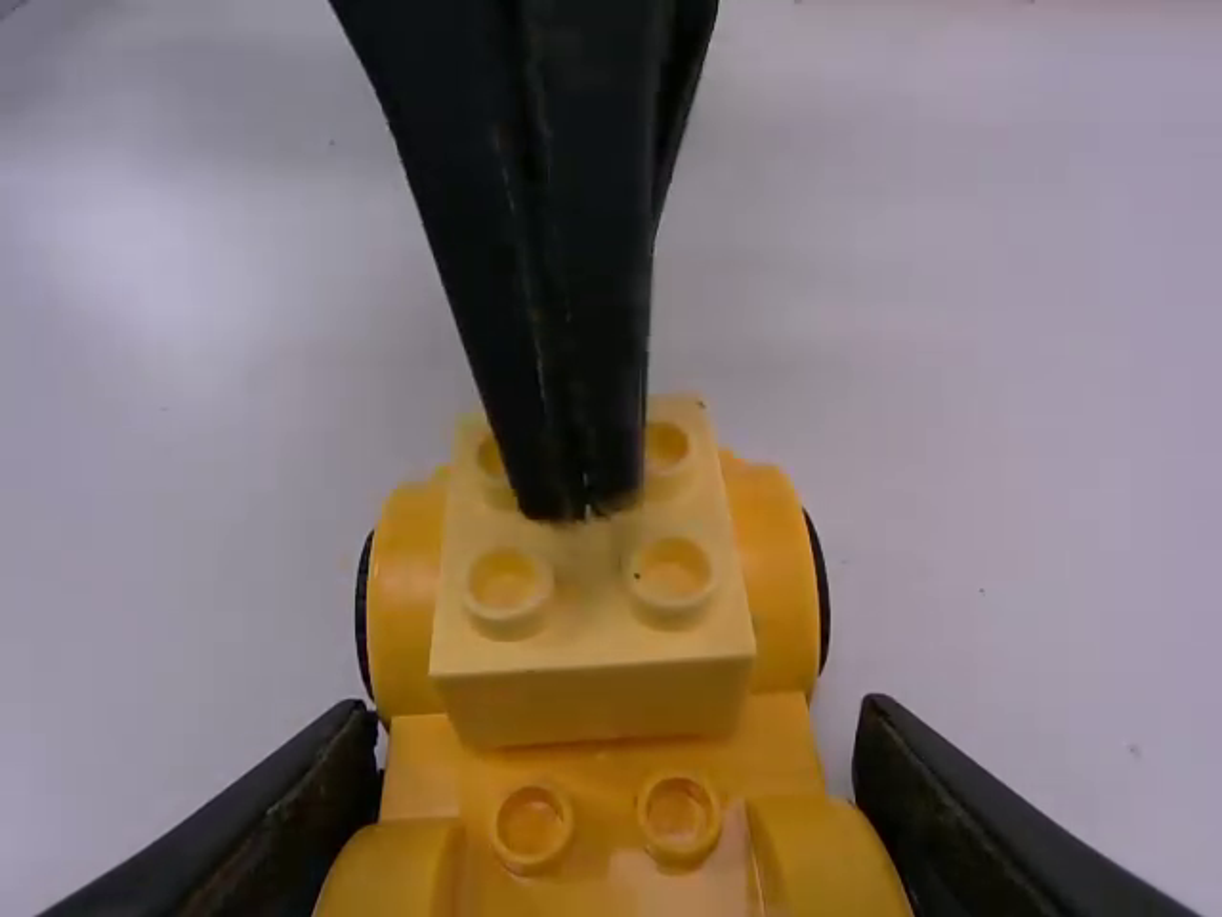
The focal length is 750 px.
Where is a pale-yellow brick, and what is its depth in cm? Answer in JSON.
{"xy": [602, 703], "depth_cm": 7.8}
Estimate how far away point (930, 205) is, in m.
0.20
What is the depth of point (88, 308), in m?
0.17
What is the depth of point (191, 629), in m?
0.12
